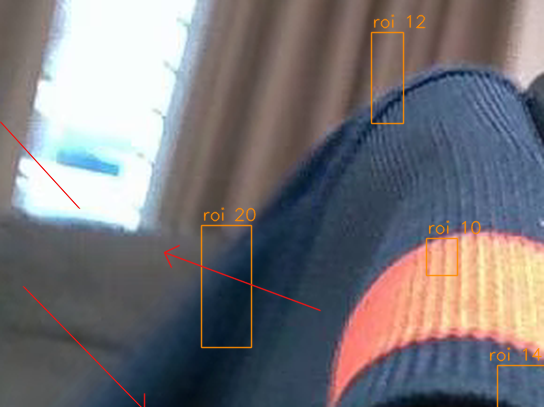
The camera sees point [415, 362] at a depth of 7 cm.
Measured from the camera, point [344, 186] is 10 cm away.
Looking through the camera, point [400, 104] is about 9 cm away.
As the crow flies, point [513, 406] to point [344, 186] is 4 cm.
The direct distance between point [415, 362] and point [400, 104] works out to 4 cm.
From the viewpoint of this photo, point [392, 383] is 7 cm away.
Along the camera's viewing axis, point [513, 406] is 6 cm out.
